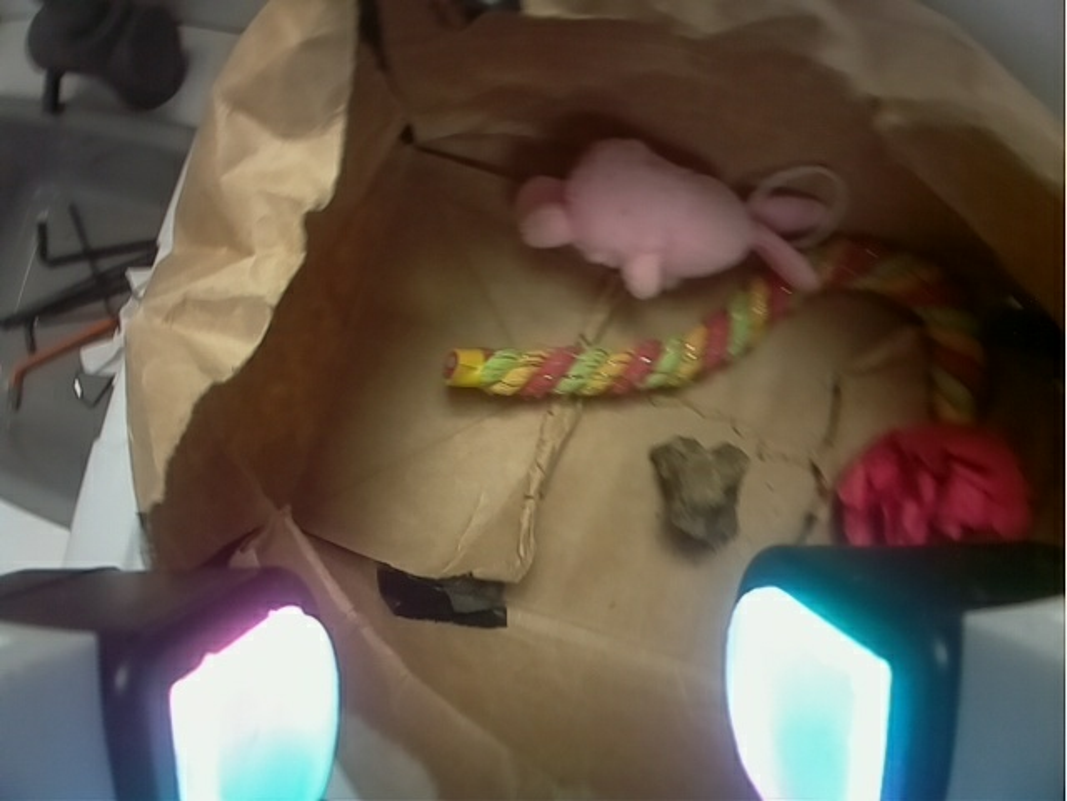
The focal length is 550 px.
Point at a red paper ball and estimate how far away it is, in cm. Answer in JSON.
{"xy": [931, 486], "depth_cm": 17.4}
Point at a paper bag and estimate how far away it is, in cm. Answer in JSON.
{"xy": [215, 317], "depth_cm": 9.8}
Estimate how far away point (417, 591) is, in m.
0.212
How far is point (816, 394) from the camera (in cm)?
21.4
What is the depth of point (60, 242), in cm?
32.7
